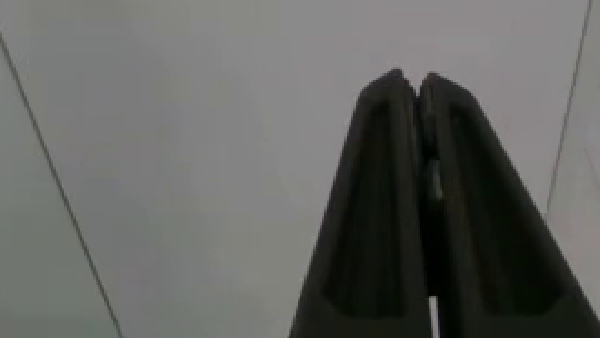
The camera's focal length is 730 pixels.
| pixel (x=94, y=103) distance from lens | 20 in |
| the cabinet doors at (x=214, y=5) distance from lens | 17 in |
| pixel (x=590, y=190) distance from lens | 37 in |
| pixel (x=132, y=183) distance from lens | 22 in |
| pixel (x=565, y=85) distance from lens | 18 in |
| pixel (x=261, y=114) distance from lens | 20 in |
